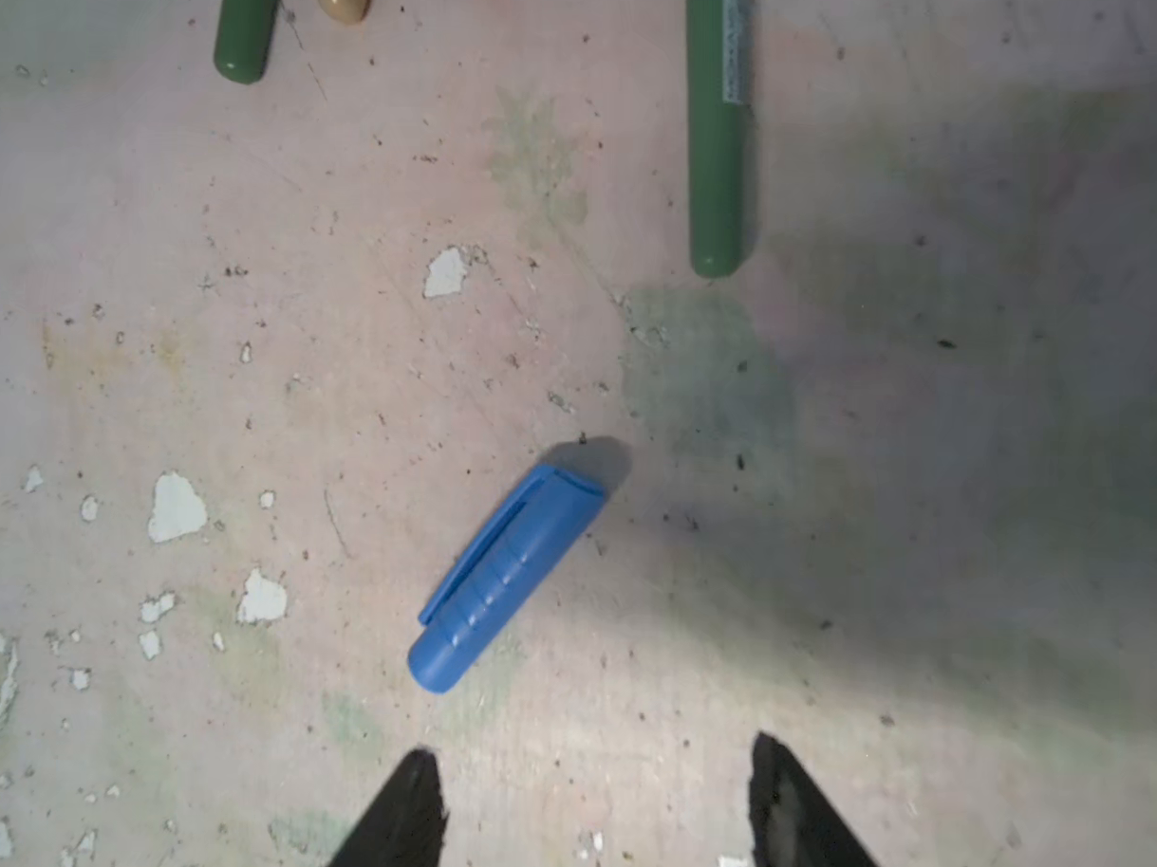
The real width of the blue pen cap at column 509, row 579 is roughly 0.7 in.
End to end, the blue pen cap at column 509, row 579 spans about 2.3 in.
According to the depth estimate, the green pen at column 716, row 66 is 4.8 in from the camera.
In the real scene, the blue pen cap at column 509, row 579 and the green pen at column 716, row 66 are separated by 4.1 in, point to point.
